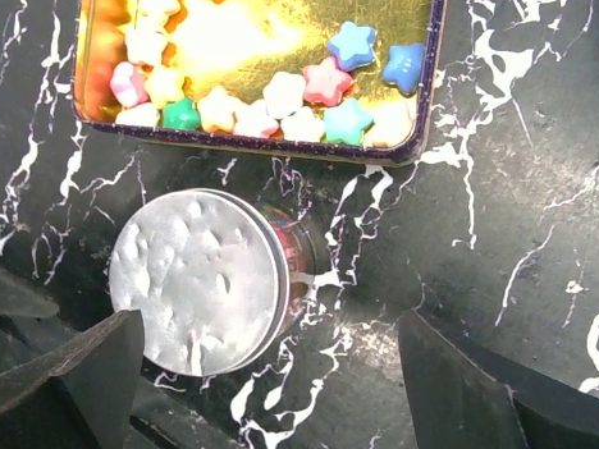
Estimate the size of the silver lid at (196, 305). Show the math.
Real size ≈ 8.2 cm
Opposite edges: (196, 189), (196, 375)
Size in the image = 375 - 189 = 186 px
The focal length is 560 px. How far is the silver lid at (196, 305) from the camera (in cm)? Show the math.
Distance = focal length · real size / size in the image = 560 · 8.2 / 186 = 24.7 cm
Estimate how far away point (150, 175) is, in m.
0.32
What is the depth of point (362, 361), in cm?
28.8
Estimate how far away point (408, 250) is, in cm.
27.9
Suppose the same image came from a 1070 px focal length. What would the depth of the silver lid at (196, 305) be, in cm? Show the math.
Distance = focal length · real size / size in the image = 1070 · 8.2 / 186 = 47.2 cm
